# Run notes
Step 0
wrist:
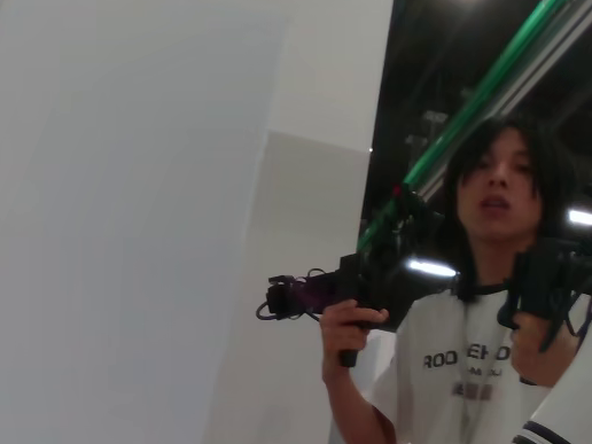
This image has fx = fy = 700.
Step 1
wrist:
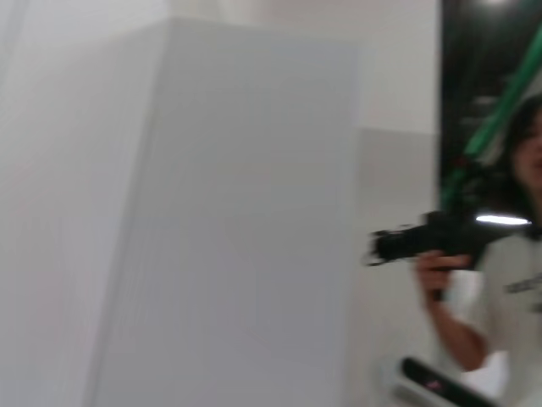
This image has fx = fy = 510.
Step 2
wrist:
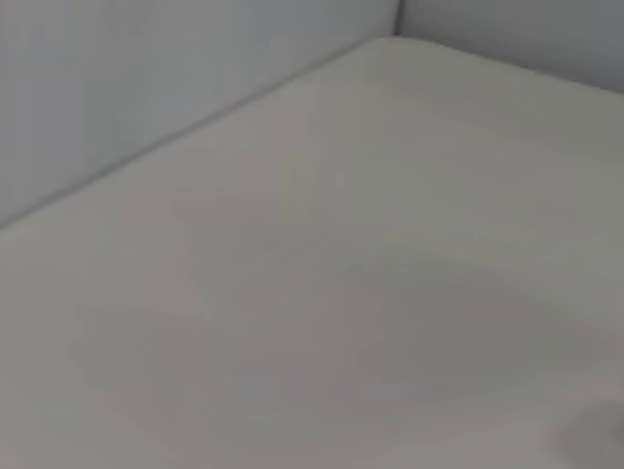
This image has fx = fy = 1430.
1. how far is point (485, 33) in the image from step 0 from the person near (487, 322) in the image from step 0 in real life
228.0 centimeters or so.
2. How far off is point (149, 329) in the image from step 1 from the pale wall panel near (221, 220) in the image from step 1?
About 21.1 centimeters apart.
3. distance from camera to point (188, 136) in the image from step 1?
Looks like 88.4 centimeters.
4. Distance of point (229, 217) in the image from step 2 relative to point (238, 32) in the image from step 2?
Somewhere around 13.6 centimeters.
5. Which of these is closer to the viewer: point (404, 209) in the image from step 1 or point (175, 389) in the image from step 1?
Point (175, 389) in the image from step 1 is the nearer one.
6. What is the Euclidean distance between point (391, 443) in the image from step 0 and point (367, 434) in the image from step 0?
Looks like 6.7 centimeters.
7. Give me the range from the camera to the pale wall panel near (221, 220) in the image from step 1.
The camera is 86.4 centimeters from the pale wall panel near (221, 220) in the image from step 1.
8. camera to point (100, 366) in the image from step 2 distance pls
The camera is 46.8 centimeters from point (100, 366) in the image from step 2.
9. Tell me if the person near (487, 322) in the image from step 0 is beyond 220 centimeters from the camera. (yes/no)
No
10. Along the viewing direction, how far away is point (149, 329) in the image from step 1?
Somewhere near 84.2 centimeters.
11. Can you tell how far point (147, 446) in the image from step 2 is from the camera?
That's 43.2 centimeters.
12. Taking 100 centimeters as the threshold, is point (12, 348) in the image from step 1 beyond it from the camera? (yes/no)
No
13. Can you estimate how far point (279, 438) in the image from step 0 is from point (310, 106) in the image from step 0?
About 81.1 centimeters.
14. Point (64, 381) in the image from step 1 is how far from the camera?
It's about 74.8 centimeters away.
